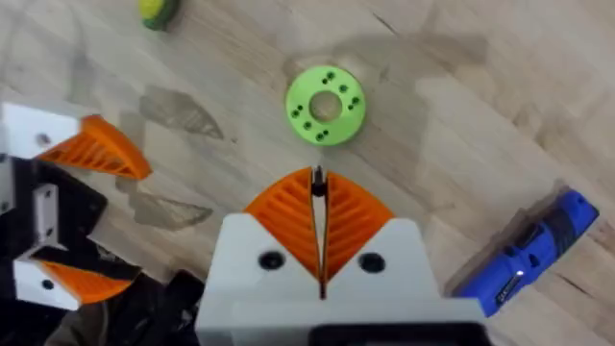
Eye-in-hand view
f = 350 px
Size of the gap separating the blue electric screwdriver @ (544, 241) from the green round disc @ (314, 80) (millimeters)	228
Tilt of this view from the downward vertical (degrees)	19
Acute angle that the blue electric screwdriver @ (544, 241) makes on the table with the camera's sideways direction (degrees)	50
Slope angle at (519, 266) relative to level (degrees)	19
